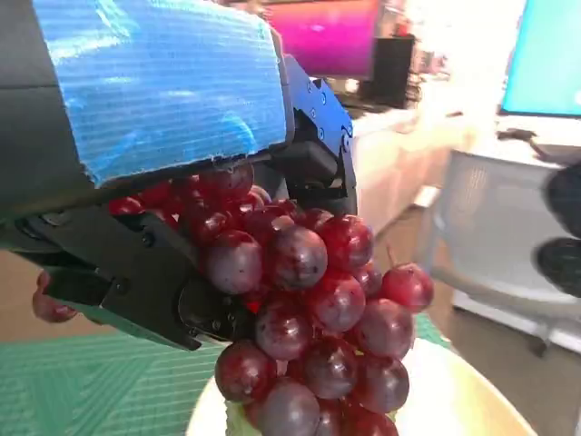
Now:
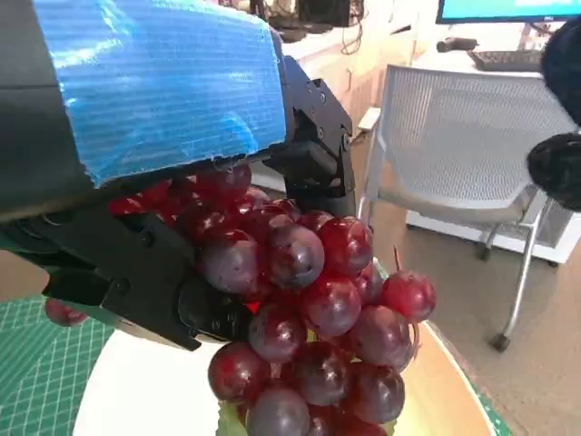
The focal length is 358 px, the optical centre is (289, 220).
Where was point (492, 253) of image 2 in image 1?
[551, 351]
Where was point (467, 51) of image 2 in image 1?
[529, 142]
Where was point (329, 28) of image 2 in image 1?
[387, 109]
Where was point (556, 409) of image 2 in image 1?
out of view
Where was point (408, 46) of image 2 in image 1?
[459, 130]
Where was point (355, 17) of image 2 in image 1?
[410, 100]
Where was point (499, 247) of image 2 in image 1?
[560, 346]
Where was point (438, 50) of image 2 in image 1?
[498, 138]
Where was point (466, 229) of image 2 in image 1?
[520, 319]
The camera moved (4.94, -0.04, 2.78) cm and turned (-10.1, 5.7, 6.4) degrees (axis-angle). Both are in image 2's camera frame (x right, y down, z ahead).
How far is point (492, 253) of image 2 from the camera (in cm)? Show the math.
Same point in image 1: (551, 351)
Lens distortion: small
With the camera's turn undone = (551, 351) rotated by (10.1, -5.7, -6.4) degrees = (499, 253)
Parallax in x = 499 − 492 = 7 px, too small to triangulate
Depth ≈ 161.8 cm
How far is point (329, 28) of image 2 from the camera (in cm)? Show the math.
Same point in image 1: (387, 109)
Lens distortion: small
With the camera's turn undone = (387, 109) rotated by (10.1, -5.7, -6.4) degrees = (338, 29)
Parallax in x = 338 − 329 = 9 px, too small to triangulate
Depth ≈ 175.7 cm
